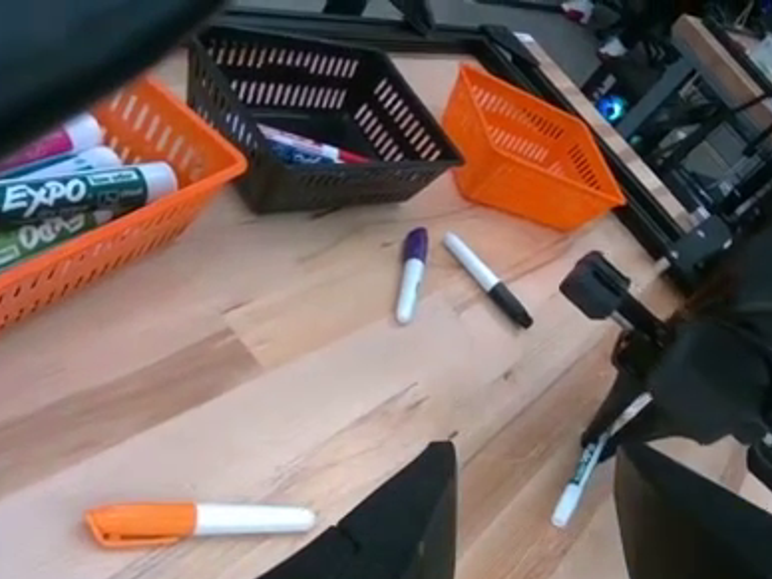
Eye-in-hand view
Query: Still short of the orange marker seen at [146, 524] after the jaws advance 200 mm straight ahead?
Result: Nope.
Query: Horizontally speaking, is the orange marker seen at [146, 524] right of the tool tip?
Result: Nope.
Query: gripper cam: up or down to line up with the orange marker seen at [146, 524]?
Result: In the picture, down.
